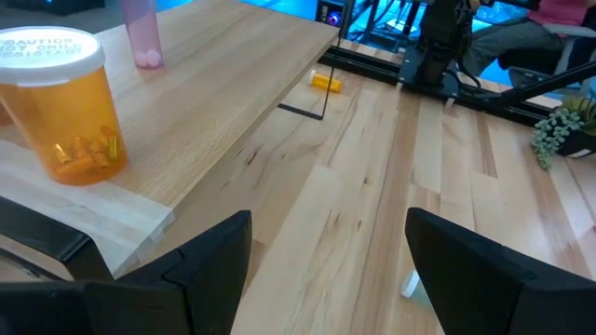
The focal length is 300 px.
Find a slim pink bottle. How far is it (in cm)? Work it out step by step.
Location: (144, 37)
Edges: (128, 36), (158, 31)
Span in pixels = sqrt((158 - 128)^2 + (36 - 31)^2) = 30 px
Actual span: about 2.3 cm
Depth = focal length * actual span / span in pixels = 300 * 2.3 / 30 = 23.0 cm
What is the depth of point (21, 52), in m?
0.12
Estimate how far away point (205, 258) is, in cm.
6.8
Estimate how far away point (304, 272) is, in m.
0.30
